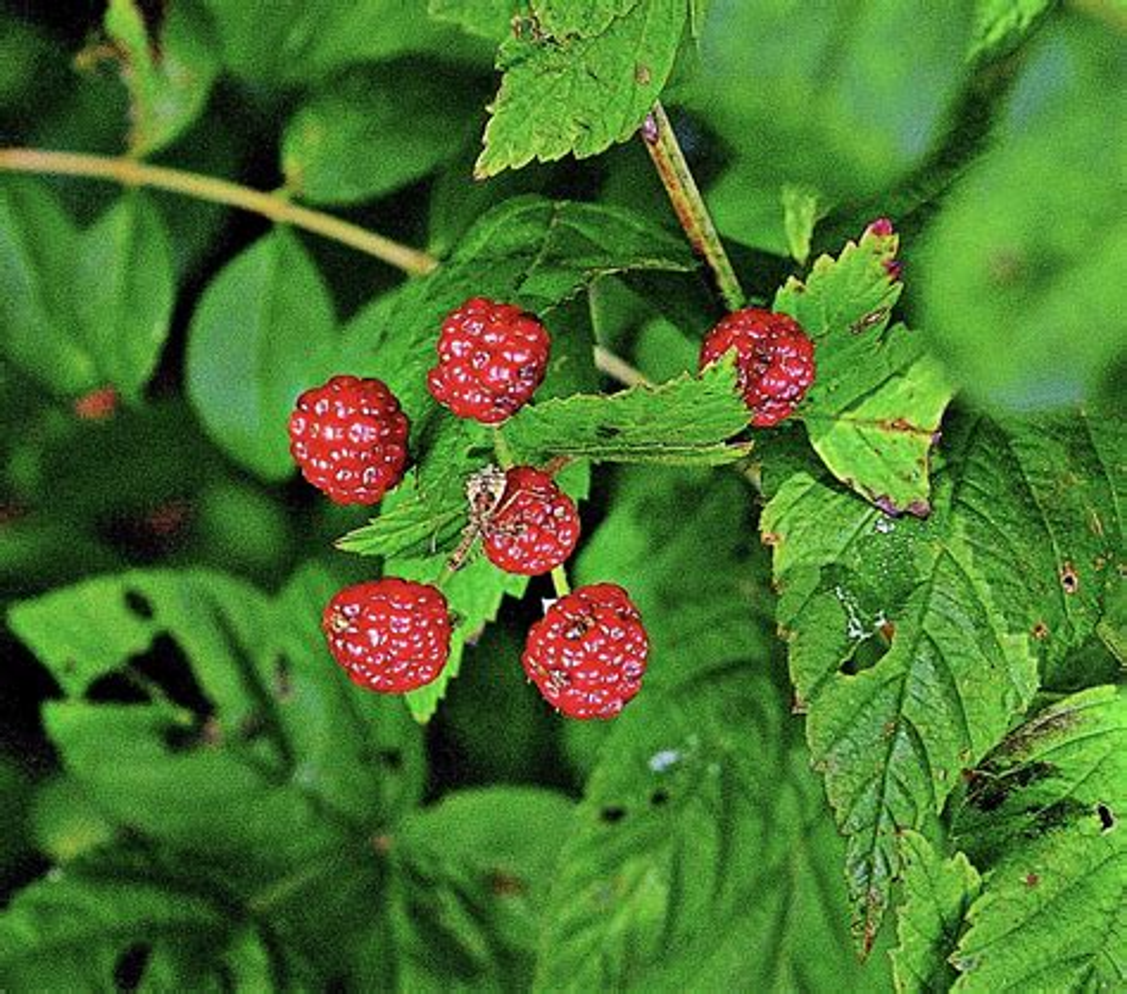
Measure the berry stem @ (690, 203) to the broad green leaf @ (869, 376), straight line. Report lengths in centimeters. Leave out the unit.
2.7
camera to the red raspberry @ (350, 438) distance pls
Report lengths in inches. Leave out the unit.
10.2
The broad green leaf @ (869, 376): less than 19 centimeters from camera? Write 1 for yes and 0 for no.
0
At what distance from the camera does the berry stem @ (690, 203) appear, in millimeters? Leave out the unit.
275
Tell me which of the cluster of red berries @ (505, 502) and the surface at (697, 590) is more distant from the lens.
surface at (697, 590)
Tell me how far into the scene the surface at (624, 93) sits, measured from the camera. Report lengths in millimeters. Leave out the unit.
254
